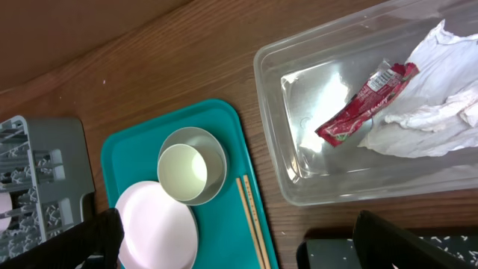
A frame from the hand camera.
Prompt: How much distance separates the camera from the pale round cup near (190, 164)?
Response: 12.8 inches

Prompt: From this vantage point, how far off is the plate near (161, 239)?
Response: 17.0 inches

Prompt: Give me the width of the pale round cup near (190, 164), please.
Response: 3.4 inches

